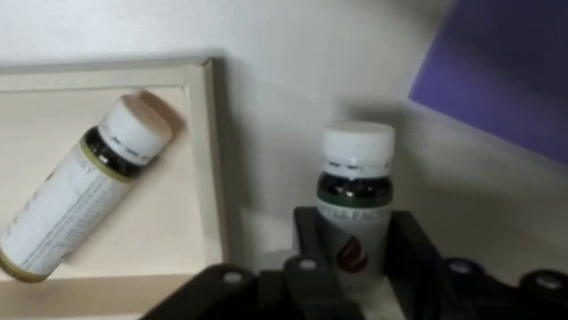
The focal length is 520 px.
Prompt: Can you tell me whether the white-capped bottle near (67, 212) or the spot at (337, 298) is closer to the camera?
Response: spot at (337, 298)

Prompt: Which object, the spot at (412, 230) or the spot at (109, 65), has more distance to the camera?
Response: spot at (109, 65)

Prompt: If I'm looking through this camera, how far away is the box near (212, 162)? Measure in millimetres. Digits only.
Response: 174

Prompt: The spot at (330, 273): more than 60 mm from the lens or not? Write 1 for yes and 0 for no.
Response: 1

Prompt: From where the camera sits, does the spot at (133, 255) lie nearer than the spot at (343, 224)? Write 1 for yes and 0 for no.
Response: 0

Prompt: Let me check the distance from the spot at (330, 273) to the spot at (515, 55). Measure in millimetres. Digits only.
Response: 114

Prompt: How far does the camera sit from the spot at (515, 55)? Measure in millimetres. Digits only.
Response: 188

